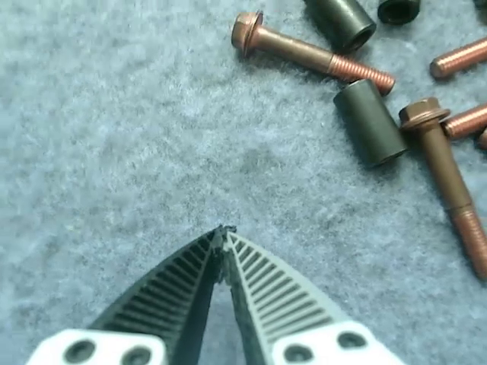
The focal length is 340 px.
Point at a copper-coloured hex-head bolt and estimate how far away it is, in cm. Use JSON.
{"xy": [251, 36], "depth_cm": 14.9}
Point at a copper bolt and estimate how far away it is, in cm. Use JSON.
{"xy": [472, 53], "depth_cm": 14.5}
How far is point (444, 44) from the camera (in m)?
0.153
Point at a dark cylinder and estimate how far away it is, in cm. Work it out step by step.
Position in the image: (373, 129)
Edges: (351, 83), (387, 160)
Apparent size = √((387 − 351)² + (160 − 83)²) = 85 px
Physical size ≈ 3.4 cm
Distance = focal length × physical size / apparent size = 340 × 3.4 / 85 = 13.6 cm
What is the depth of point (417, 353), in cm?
13.2
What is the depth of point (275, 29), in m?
0.160
